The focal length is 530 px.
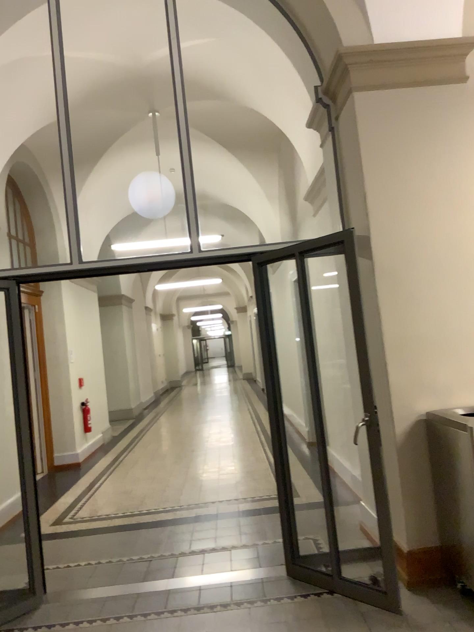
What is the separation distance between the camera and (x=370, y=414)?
284cm

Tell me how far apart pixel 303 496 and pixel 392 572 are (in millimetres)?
1640

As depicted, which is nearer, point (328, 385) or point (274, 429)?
point (274, 429)

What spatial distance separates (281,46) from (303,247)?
6.43 feet

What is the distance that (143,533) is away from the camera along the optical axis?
14.4 feet

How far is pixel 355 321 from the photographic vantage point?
9.58 ft

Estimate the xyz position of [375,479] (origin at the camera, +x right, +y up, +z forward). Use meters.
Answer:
(0.77, -0.93, 2.90)

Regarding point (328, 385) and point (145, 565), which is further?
point (328, 385)

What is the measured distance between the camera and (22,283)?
3.60 meters

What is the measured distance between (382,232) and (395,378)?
35.1 inches

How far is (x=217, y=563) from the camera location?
12.1ft

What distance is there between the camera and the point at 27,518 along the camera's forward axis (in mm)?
3439

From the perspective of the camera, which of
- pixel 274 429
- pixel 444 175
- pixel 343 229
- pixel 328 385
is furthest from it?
pixel 328 385

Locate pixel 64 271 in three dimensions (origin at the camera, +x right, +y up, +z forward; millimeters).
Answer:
(-1192, 261, 3660)

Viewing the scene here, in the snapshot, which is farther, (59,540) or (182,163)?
(59,540)

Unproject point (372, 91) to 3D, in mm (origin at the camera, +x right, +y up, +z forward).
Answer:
(852, 1356, 3283)

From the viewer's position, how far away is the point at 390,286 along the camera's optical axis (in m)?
3.21

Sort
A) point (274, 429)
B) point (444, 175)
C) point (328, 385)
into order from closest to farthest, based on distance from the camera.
point (444, 175) < point (274, 429) < point (328, 385)

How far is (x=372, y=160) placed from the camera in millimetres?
3270

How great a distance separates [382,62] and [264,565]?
3.36 m

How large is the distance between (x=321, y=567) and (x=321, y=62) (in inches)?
130

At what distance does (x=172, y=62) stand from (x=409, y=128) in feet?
5.69

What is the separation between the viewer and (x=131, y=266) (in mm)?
3682
